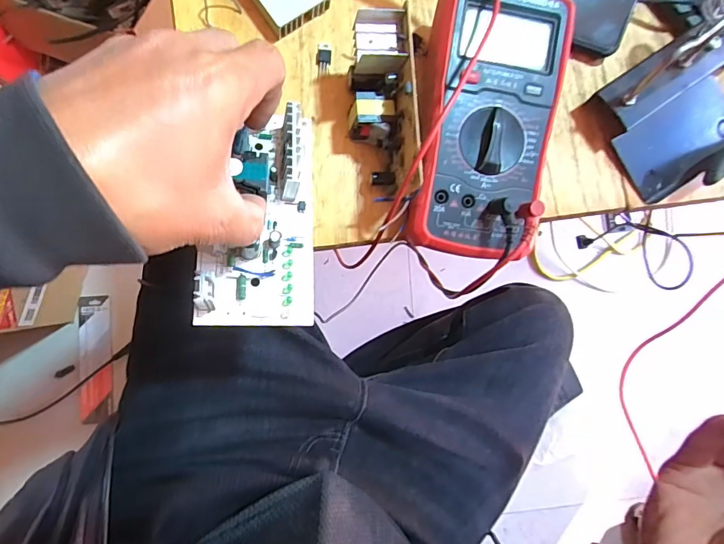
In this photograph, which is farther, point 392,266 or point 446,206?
point 392,266

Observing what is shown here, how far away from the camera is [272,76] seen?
0.203 meters

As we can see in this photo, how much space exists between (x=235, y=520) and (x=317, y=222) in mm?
242

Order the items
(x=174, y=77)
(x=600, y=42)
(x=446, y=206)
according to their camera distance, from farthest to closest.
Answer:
(x=600, y=42) → (x=446, y=206) → (x=174, y=77)

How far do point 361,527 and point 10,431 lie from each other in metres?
0.780

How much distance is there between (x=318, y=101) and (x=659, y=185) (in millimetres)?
275

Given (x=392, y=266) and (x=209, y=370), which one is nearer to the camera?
(x=209, y=370)

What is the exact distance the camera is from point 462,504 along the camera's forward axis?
17.34 inches

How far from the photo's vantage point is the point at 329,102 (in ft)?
1.063

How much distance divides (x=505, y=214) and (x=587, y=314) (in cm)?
78.0

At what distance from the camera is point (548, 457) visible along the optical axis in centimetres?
83.8

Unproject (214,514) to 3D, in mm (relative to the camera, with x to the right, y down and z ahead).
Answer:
(-117, 191, 341)

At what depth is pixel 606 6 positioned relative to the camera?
1.106ft

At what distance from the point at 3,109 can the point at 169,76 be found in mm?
55

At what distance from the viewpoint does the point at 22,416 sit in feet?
2.531

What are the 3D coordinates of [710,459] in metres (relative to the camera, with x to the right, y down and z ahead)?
(0.236, 0.127, 0.316)

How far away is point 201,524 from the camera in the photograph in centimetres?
33.6

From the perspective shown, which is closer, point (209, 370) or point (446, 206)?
point (446, 206)

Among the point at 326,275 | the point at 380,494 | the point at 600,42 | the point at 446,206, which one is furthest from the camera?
the point at 326,275

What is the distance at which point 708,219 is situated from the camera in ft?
2.740

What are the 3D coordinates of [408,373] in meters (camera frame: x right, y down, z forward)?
(0.051, 0.113, 0.495)

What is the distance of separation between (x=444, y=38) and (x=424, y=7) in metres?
0.072

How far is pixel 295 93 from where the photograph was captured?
321 mm
